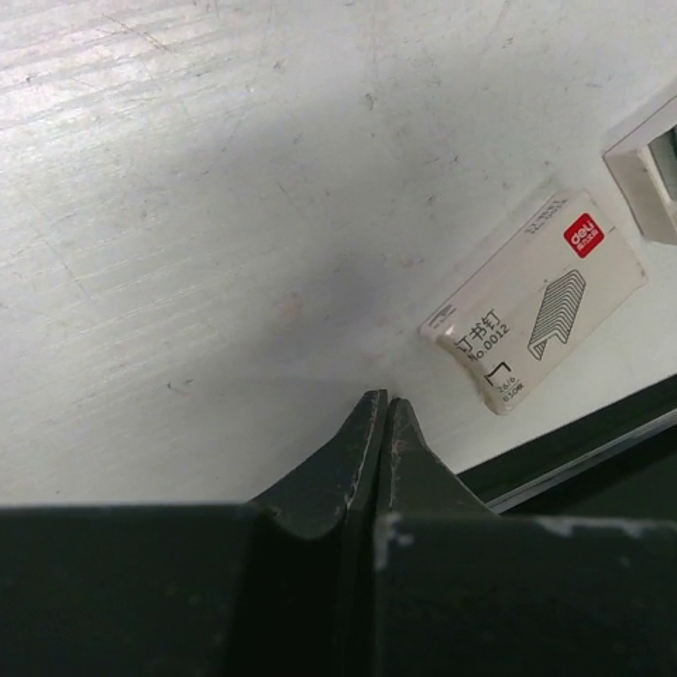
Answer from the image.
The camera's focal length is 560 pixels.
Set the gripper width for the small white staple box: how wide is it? Approximately 3.1cm
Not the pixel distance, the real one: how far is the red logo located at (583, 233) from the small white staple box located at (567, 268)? Approximately 0.9cm
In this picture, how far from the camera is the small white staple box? Approximately 13.6cm
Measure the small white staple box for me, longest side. Approximately 5.1cm
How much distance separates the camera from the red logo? Approximately 13.5cm
